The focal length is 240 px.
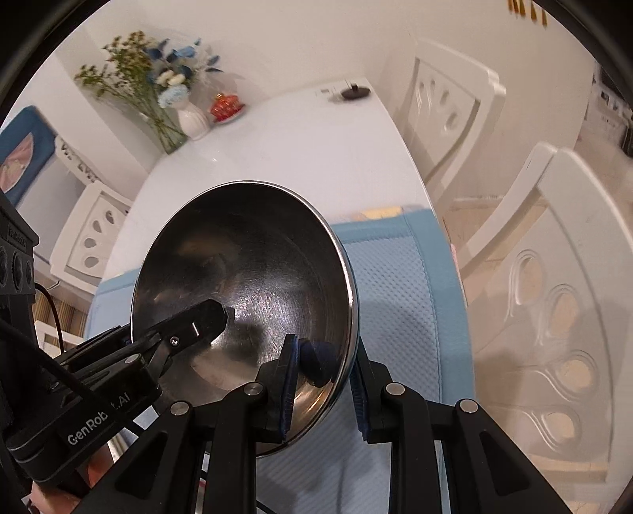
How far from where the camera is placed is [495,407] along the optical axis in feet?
0.699

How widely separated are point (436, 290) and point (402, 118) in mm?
536

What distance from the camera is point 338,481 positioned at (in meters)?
0.172

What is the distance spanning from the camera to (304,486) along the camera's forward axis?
0.578 feet

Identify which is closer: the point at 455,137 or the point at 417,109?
the point at 455,137

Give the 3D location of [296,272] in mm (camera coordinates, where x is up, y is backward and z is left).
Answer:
(4, -127, 11)

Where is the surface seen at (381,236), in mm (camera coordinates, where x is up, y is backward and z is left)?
(50, -269, -74)

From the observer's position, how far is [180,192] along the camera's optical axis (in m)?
0.471

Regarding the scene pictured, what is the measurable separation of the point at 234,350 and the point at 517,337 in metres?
0.281

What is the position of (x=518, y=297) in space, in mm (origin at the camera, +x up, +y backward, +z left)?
(-19, -202, -224)

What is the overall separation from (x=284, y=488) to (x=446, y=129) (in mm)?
584

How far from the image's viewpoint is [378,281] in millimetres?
248

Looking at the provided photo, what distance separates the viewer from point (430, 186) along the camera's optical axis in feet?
1.375

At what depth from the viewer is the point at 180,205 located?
0.443 metres

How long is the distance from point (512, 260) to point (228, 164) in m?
0.535

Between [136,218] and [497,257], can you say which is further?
[136,218]

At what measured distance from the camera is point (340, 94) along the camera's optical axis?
1.575 ft

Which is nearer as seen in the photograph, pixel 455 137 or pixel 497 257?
pixel 497 257

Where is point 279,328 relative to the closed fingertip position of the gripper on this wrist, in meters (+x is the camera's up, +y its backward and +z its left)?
(0.009, -0.004, 0.022)

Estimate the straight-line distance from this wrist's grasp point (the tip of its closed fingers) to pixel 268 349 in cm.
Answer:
2.9

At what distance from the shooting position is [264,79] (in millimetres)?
540

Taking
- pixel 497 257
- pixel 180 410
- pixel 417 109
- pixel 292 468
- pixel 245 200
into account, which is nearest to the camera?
pixel 180 410

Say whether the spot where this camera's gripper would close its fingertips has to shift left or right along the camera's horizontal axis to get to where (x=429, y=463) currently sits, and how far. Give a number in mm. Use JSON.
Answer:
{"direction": "right", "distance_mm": 26}

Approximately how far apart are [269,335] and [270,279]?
32 mm

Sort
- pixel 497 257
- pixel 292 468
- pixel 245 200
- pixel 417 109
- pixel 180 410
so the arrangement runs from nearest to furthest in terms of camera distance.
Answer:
pixel 180 410 → pixel 245 200 → pixel 292 468 → pixel 497 257 → pixel 417 109

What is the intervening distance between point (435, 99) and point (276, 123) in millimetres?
371

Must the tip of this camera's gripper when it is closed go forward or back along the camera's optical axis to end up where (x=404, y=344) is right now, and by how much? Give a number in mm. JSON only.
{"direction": "forward", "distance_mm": 85}
